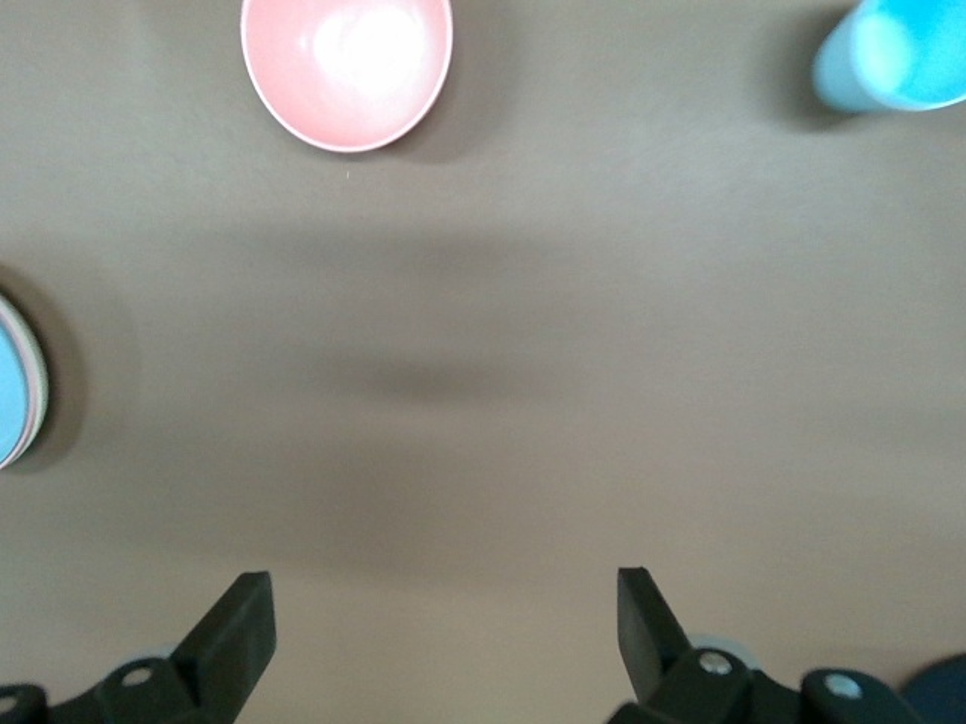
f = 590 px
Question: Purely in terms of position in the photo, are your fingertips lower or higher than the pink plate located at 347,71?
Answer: Lower

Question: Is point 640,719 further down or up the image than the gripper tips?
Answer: Down

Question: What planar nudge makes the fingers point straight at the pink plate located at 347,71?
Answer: 8.6 cm to the left / 23.8 cm up

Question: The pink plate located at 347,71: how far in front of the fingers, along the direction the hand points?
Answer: About 28.0 cm

